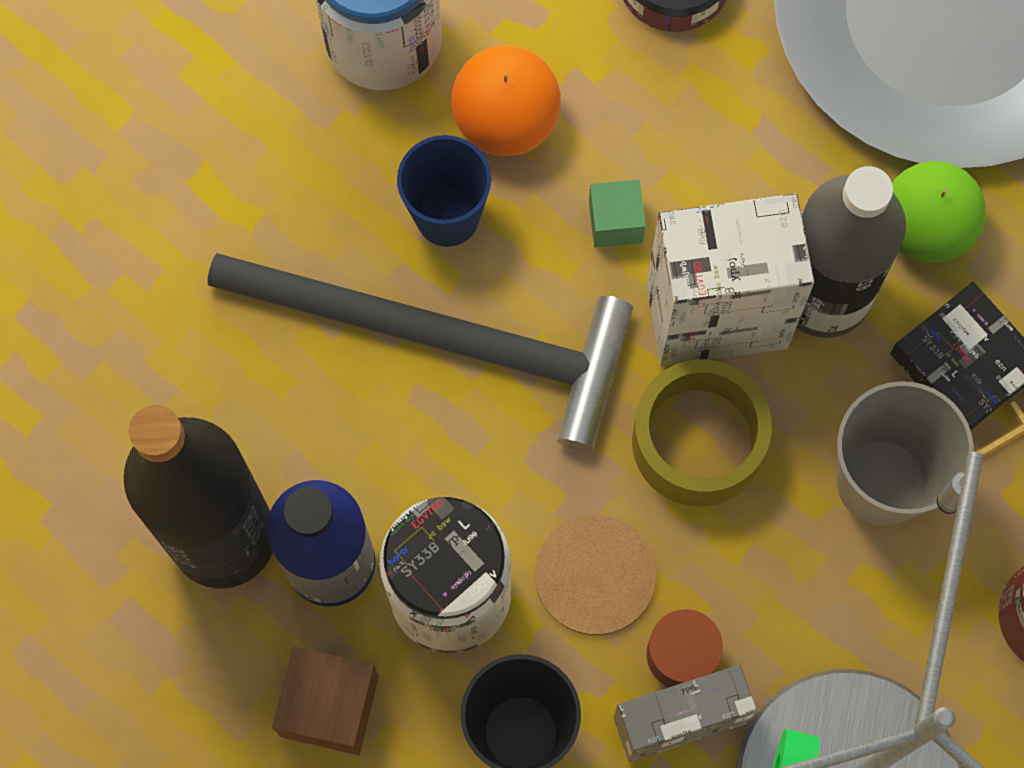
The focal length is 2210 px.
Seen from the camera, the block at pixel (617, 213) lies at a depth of 1.59m.
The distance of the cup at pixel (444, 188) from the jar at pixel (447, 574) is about 0.34m.
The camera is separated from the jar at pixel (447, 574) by 1.42m.
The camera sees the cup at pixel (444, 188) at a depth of 1.63m.
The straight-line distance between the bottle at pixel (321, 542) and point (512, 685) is 0.18m.
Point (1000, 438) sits 1.58m from the camera.
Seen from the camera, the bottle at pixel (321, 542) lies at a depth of 1.42m.
